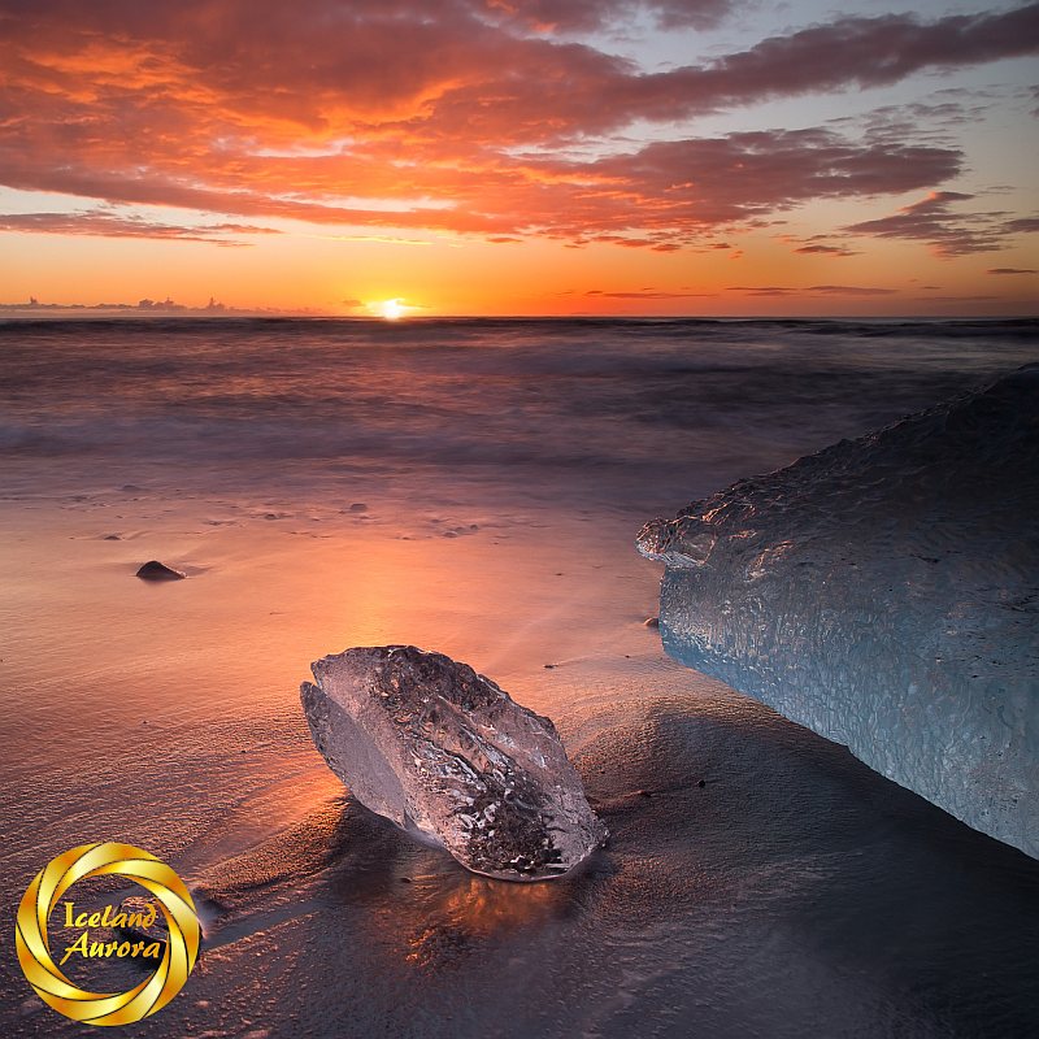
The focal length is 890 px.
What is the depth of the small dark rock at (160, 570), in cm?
394.1
